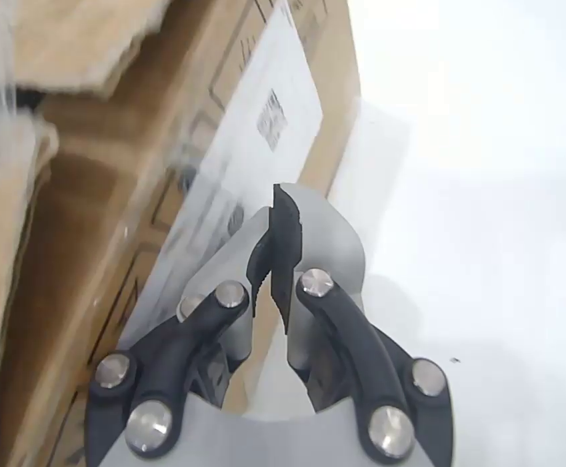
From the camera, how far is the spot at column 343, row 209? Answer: Maybe 8.7 inches.
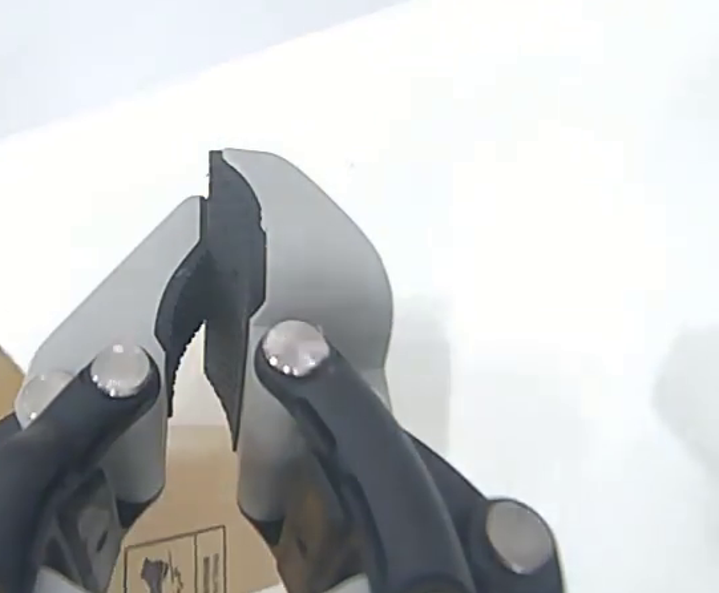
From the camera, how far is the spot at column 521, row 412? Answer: Maybe 11.7 inches.
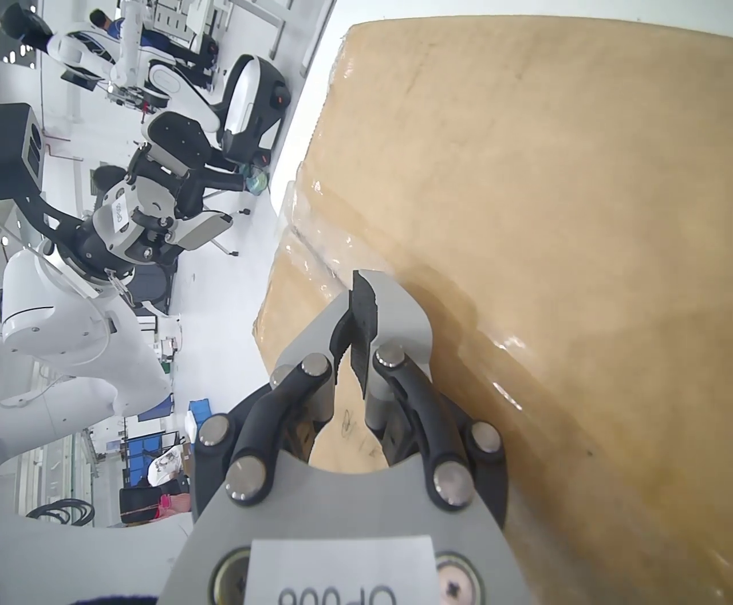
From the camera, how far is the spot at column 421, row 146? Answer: Maybe 3.8 inches.
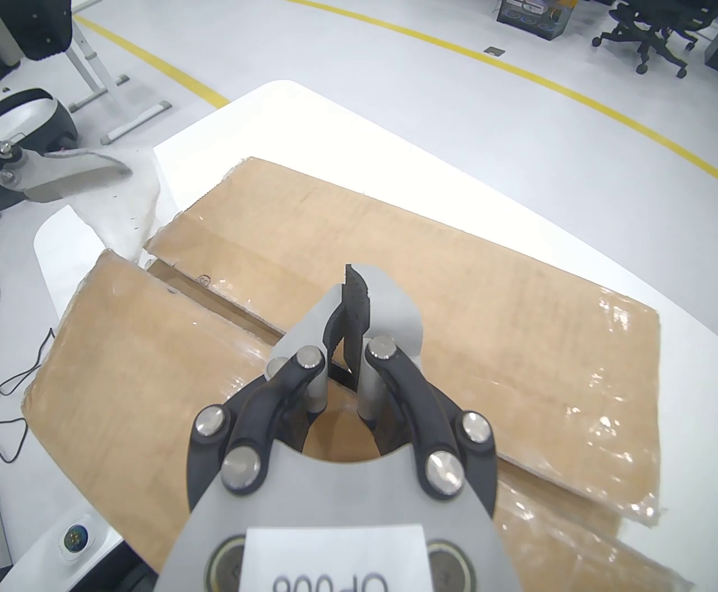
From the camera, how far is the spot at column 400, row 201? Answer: Maybe 15.8 inches.
